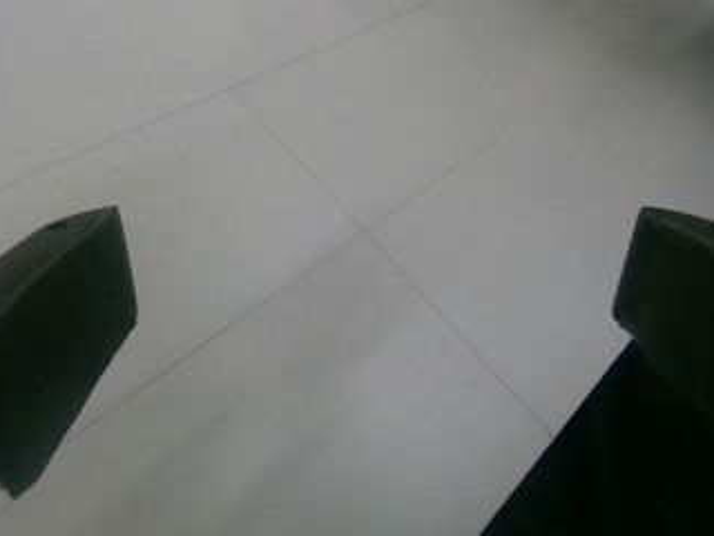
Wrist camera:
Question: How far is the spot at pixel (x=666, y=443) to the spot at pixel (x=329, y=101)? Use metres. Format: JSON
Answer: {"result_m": 0.205}

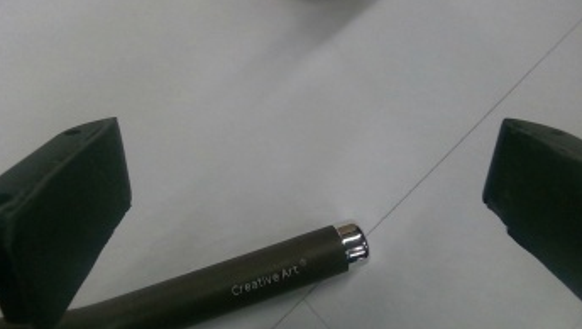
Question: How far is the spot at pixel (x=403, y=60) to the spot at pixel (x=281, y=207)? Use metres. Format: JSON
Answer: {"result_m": 0.099}

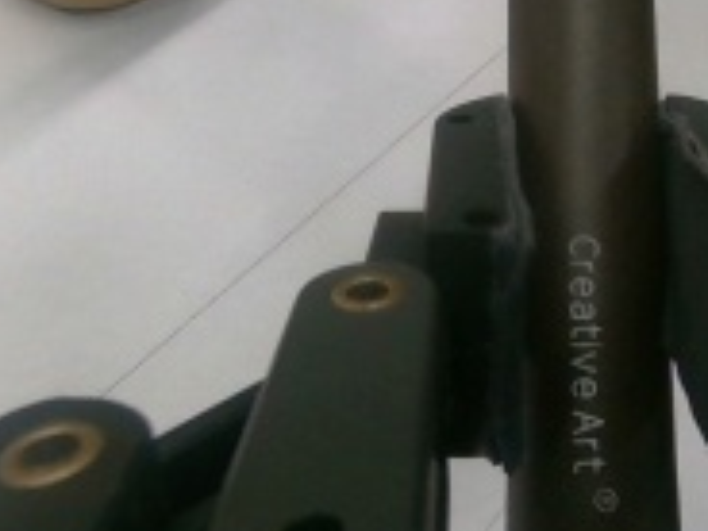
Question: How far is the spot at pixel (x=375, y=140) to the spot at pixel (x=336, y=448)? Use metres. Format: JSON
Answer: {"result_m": 0.204}

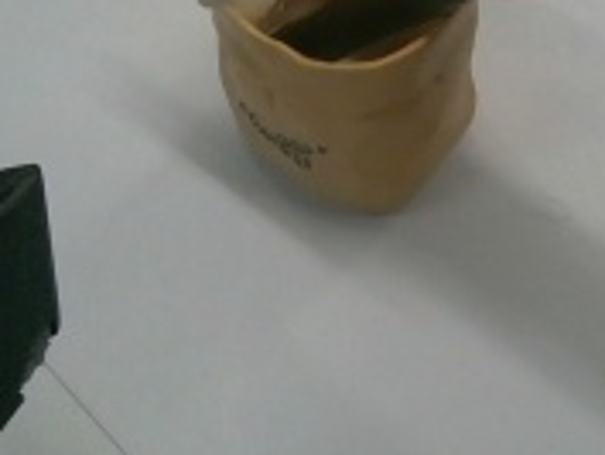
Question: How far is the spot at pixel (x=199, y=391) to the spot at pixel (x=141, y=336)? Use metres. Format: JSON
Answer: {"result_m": 0.028}

